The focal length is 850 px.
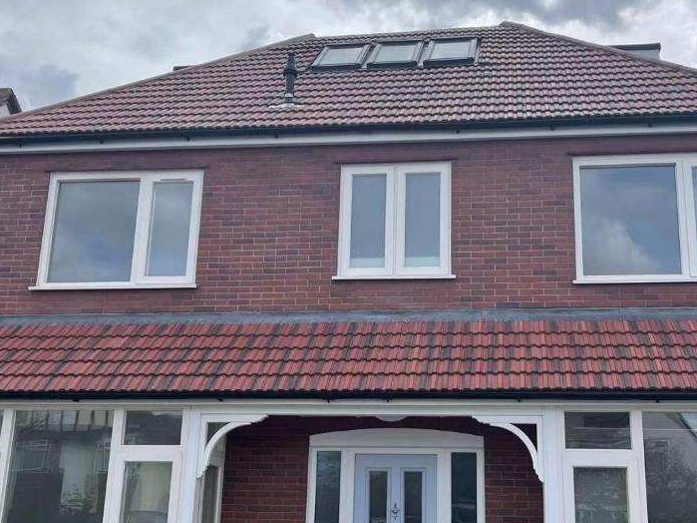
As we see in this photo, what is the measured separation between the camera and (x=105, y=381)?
9.02m

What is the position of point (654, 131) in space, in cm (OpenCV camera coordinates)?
(356, -151, 971)

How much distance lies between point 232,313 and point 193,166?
2.02 m

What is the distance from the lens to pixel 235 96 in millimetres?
11770

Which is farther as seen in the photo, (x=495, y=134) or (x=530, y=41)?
(x=530, y=41)

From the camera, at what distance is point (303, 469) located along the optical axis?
373 inches

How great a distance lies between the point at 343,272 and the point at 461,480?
2713 mm

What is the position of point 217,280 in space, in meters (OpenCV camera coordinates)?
(-1.55, 0.23, 10.18)

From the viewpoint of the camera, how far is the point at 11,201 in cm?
1091

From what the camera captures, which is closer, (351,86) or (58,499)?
(58,499)

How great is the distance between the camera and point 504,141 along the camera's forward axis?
399 inches

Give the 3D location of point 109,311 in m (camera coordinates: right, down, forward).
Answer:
(-2.85, 0.60, 10.26)

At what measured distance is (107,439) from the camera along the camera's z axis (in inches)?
360

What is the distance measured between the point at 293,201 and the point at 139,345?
2.50m

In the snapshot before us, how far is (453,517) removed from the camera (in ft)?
29.9

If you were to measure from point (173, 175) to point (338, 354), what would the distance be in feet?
11.1

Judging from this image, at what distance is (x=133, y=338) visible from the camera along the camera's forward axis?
9.70 m

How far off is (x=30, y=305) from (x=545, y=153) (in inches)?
256

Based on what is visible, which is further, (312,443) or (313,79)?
(313,79)

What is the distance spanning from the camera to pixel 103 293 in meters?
10.3

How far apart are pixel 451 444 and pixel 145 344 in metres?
3.57
